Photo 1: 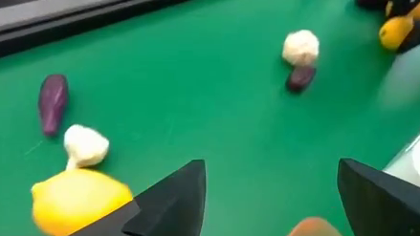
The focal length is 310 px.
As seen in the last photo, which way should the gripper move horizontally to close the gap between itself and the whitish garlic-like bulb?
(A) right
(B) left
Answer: B
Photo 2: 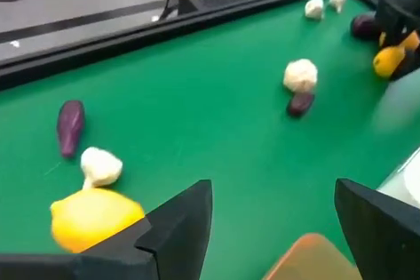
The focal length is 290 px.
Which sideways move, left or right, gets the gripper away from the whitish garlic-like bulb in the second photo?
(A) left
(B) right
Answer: B
